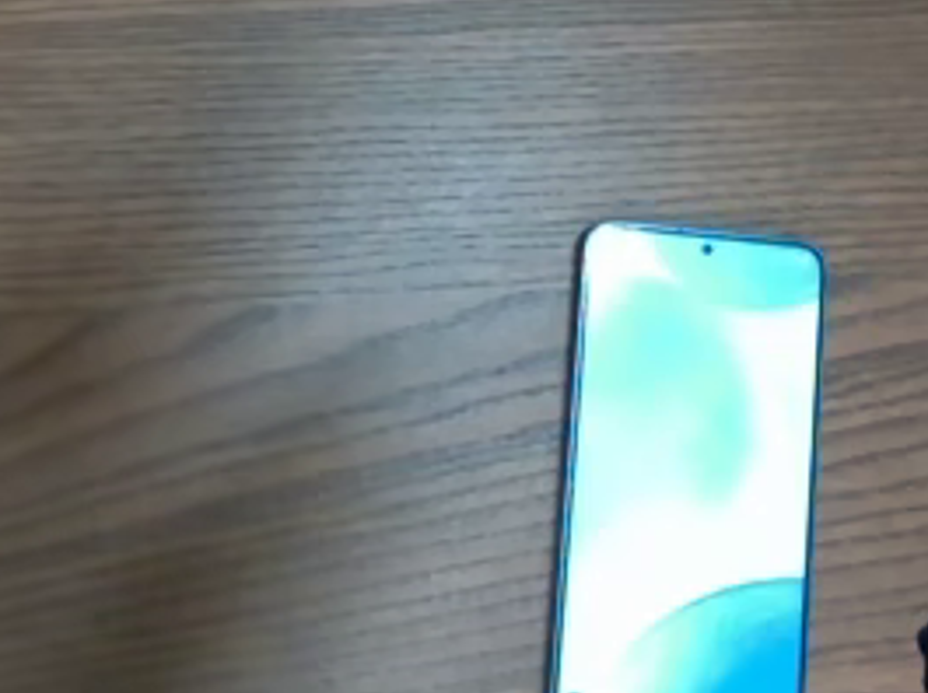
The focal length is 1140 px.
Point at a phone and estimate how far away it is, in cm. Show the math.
Location: (688, 498)
Endpoints: (565, 491), (810, 505)
Size in pixels = √((810 - 565)² + (505 - 491)²) = 245 px
Physical size ≈ 7.5 cm
Distance = focal length · physical size / size in pixels = 1140 · 7.5 / 245 = 34.9 cm
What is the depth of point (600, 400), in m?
0.342
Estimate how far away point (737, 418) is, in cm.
34.3
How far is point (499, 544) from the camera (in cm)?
34.5
